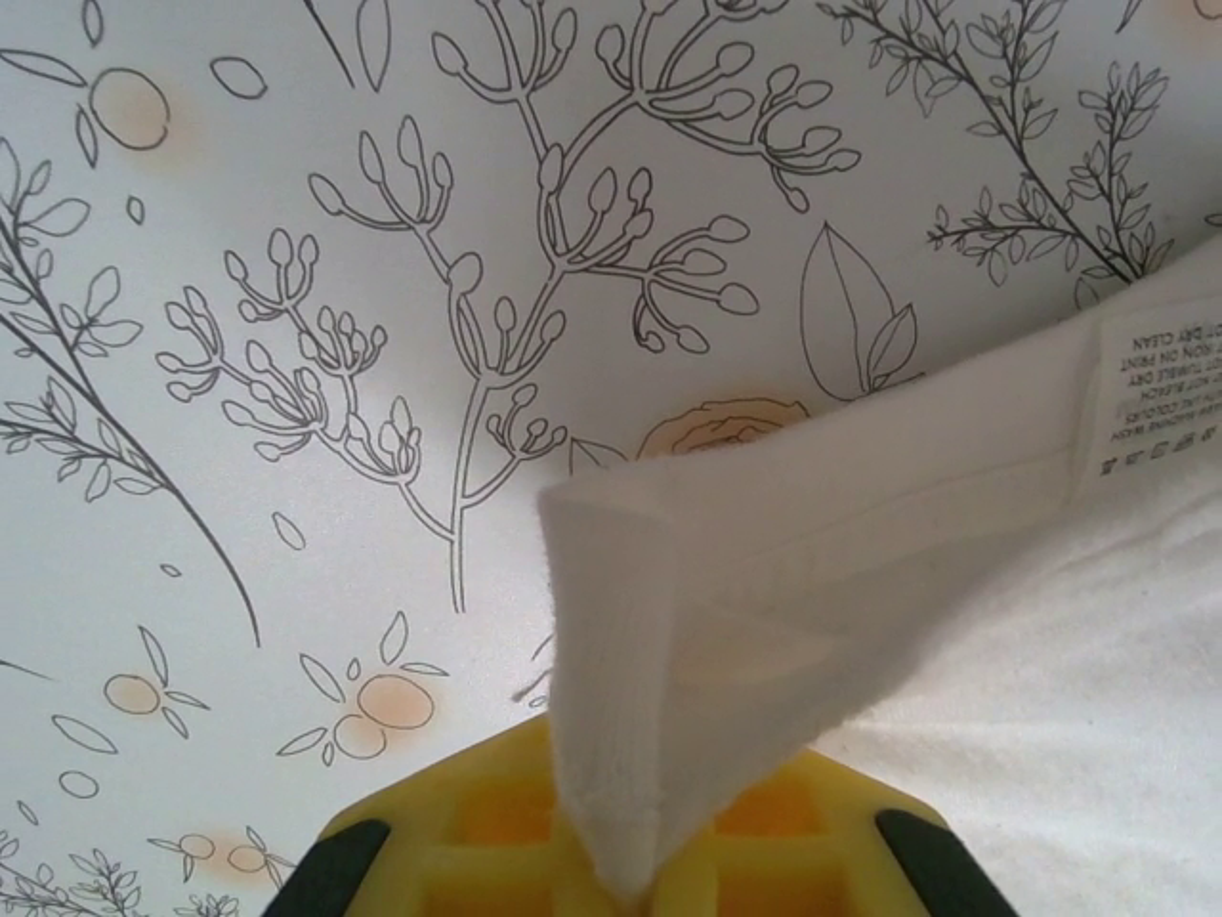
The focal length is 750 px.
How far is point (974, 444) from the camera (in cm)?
11.2
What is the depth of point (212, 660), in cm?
12.1
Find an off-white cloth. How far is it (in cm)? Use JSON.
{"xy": [905, 553], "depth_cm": 11.6}
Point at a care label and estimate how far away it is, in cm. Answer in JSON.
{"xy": [1159, 371], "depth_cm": 11.0}
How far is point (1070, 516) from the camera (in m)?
0.117
